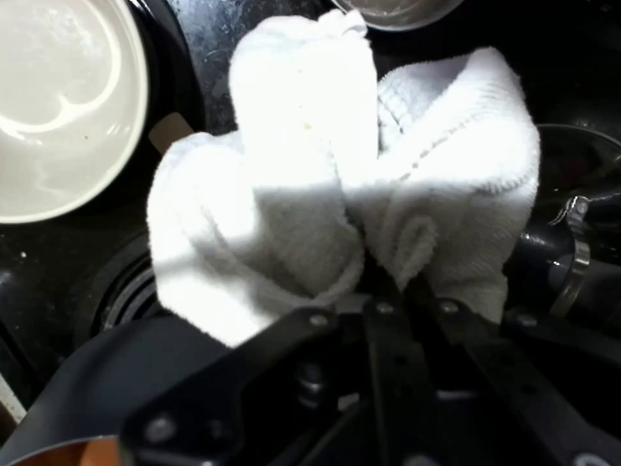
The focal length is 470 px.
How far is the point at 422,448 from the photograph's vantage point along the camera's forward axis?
72 mm

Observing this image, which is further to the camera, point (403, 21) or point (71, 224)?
point (71, 224)

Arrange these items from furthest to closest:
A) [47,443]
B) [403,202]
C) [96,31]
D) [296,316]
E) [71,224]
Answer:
[71,224] > [96,31] > [47,443] > [403,202] > [296,316]

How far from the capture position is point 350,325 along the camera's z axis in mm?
127

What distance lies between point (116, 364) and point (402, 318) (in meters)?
0.229

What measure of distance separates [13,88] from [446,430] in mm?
328

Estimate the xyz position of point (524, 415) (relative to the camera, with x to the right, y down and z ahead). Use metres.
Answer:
(0.036, 0.031, 0.081)

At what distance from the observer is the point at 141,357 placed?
0.965 feet

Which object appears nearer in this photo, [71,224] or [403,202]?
[403,202]

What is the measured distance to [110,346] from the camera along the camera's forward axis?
316mm

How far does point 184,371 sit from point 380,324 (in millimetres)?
193

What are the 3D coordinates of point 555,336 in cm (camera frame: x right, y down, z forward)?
(5.8, 2.5, 11.4)

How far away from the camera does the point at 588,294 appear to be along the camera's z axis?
0.400 metres

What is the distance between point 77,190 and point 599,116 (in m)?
0.359

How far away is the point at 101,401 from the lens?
0.844ft

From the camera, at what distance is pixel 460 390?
10.1 centimetres

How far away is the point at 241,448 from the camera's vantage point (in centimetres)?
8.6
